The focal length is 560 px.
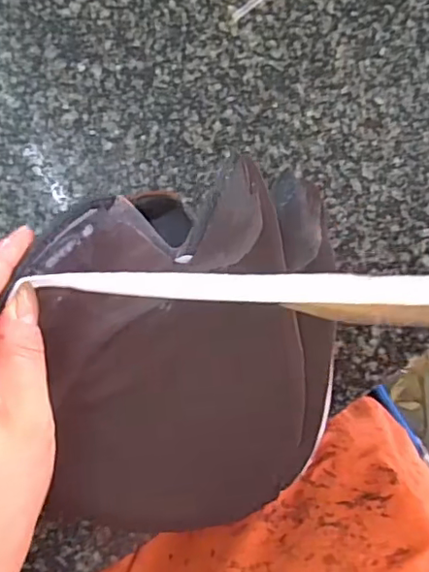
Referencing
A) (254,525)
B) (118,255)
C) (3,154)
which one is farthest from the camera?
(254,525)

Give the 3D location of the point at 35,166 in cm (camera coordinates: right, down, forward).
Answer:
(-10.2, -6.8, 31.9)

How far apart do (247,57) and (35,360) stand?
0.21 meters

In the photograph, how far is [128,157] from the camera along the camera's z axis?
0.32 meters

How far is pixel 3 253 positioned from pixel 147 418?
11.5 cm

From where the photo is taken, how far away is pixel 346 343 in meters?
0.33

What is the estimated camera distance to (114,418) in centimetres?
29.1

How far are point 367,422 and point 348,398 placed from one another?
0.20 meters

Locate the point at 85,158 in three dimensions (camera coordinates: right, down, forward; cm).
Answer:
(-7.4, -7.3, 32.1)

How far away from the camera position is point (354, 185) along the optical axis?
13.01 inches

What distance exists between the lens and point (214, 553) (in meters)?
0.39

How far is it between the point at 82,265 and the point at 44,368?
0.180 feet

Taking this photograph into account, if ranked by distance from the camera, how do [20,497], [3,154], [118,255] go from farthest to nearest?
1. [3,154]
2. [118,255]
3. [20,497]

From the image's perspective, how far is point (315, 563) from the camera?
376 millimetres

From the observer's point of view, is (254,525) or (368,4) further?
(254,525)

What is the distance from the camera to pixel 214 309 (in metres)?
0.30

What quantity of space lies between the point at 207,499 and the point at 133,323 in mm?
104

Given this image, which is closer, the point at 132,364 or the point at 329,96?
the point at 132,364

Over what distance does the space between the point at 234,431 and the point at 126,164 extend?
0.16 meters

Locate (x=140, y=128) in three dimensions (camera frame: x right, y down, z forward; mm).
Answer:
(-43, -91, 324)

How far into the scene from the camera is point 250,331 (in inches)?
12.19

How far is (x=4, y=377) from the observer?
23.0cm

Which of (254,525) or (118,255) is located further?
(254,525)
